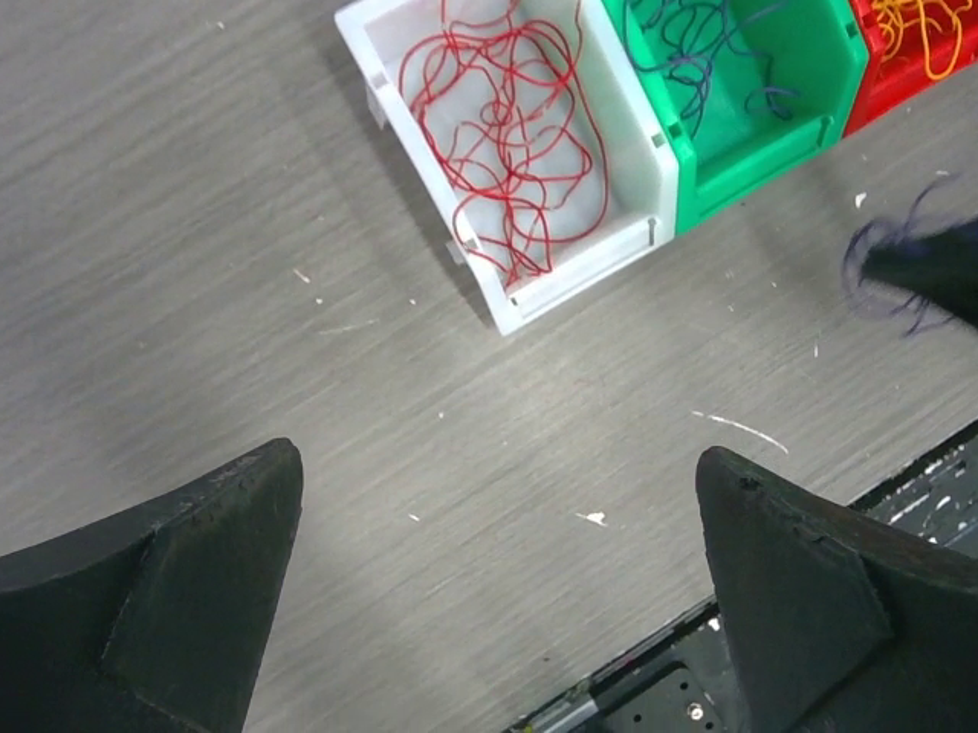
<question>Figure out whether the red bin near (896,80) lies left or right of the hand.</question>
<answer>Right.</answer>
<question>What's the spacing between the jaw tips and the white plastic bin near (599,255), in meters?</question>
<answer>0.251 m.</answer>
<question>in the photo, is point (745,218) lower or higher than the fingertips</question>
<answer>Higher.</answer>
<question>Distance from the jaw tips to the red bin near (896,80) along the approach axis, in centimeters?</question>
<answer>30.2 cm.</answer>
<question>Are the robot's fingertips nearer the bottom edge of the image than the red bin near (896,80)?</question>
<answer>Yes.</answer>
